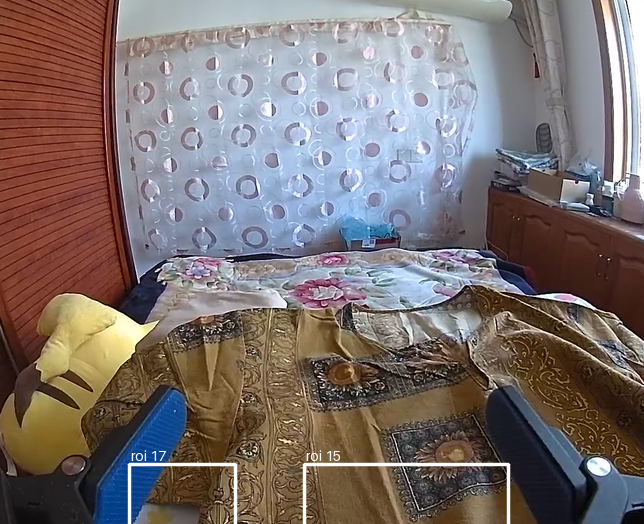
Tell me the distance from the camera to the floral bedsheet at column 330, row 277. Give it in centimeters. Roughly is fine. 131 cm.
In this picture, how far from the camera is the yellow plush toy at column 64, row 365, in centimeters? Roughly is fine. Looks like 43 cm.
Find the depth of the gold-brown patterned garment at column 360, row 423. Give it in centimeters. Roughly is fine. The camera is 29 cm from the gold-brown patterned garment at column 360, row 423.
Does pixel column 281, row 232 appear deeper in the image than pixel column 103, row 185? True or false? true
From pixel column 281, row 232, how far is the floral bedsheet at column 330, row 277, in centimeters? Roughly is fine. That's roughly 94 cm.
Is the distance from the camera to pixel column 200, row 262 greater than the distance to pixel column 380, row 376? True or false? true
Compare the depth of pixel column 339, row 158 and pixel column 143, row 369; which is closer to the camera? Pixel column 143, row 369 is the nearer one.
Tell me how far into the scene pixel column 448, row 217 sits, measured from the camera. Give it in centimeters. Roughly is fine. Maybe 221 cm.
